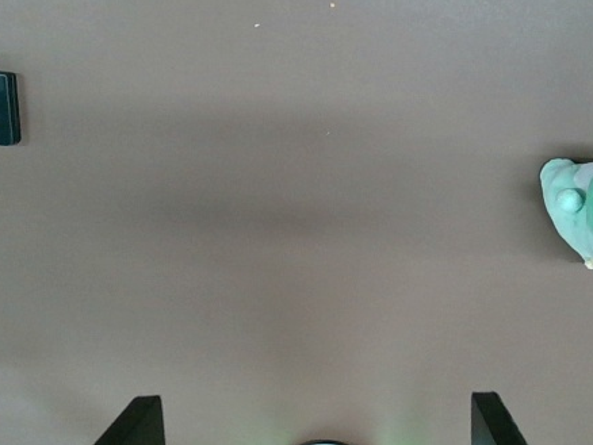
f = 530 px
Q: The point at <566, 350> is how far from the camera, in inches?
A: 24.6 inches
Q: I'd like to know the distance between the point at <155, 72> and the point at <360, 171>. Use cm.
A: 25.4 centimeters
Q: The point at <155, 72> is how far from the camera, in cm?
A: 59.8 centimeters
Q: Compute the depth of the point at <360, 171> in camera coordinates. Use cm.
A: 59.5 centimeters
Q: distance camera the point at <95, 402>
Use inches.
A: 30.2 inches
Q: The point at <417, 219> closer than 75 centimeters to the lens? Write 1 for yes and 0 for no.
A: 1
